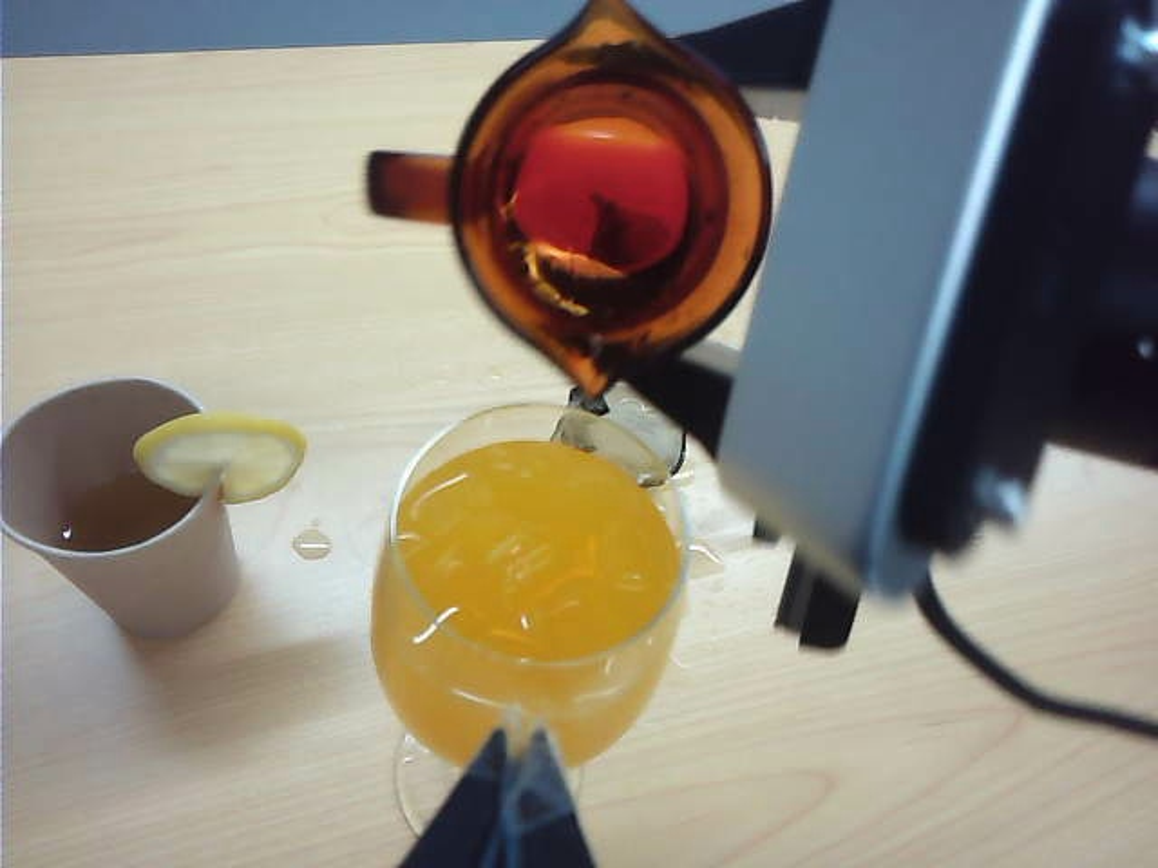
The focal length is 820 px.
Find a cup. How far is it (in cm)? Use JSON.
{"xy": [543, 290], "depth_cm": 16.1}
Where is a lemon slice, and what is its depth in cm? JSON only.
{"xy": [221, 452], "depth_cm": 28.1}
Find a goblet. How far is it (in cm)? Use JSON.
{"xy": [531, 577], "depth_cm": 18.0}
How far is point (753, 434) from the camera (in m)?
0.098
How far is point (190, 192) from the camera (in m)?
0.504
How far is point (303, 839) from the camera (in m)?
0.309
